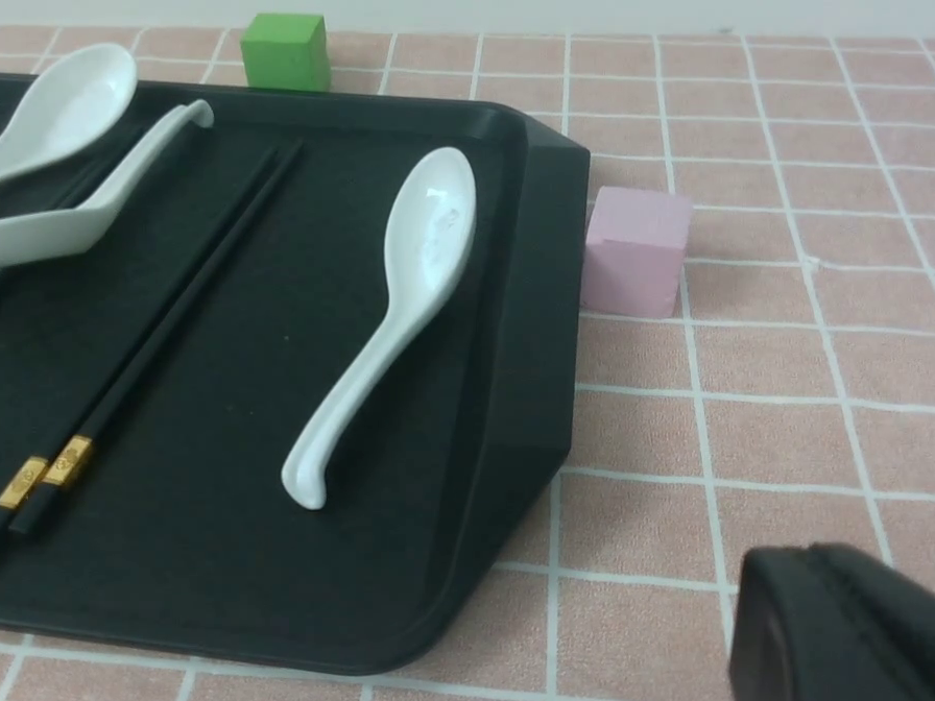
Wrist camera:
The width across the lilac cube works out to four centimetres.
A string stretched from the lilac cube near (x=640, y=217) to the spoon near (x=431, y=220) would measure eight centimetres.
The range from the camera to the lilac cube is thirty-seven centimetres.
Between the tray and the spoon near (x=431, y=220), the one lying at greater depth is the spoon.
